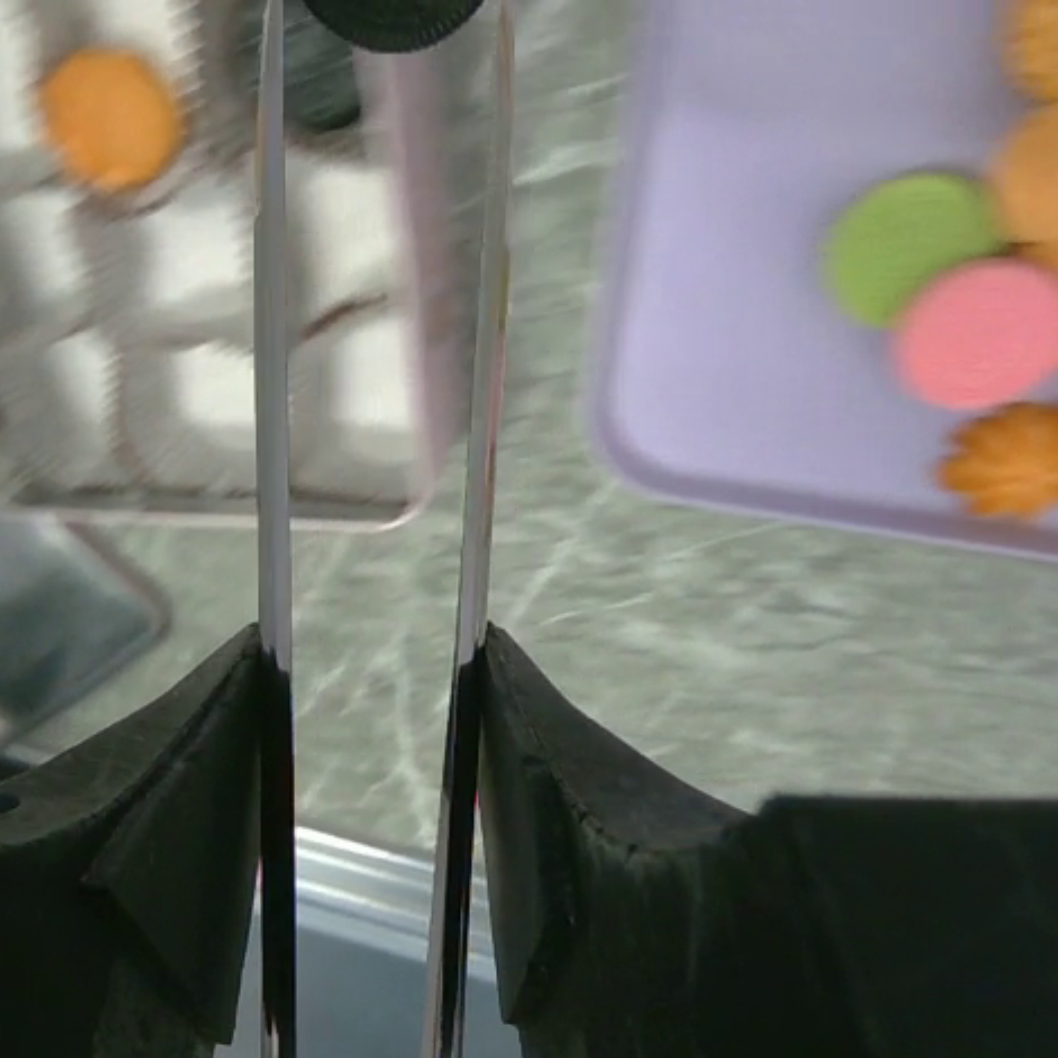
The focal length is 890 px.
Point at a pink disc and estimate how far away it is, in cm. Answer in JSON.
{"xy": [996, 324], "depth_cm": 24.6}
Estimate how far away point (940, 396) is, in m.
0.26
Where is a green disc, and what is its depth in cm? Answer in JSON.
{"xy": [924, 223], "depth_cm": 24.4}
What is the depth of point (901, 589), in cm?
31.7
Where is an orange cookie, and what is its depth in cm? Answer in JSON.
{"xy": [111, 113], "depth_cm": 27.4}
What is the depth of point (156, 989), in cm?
7.8
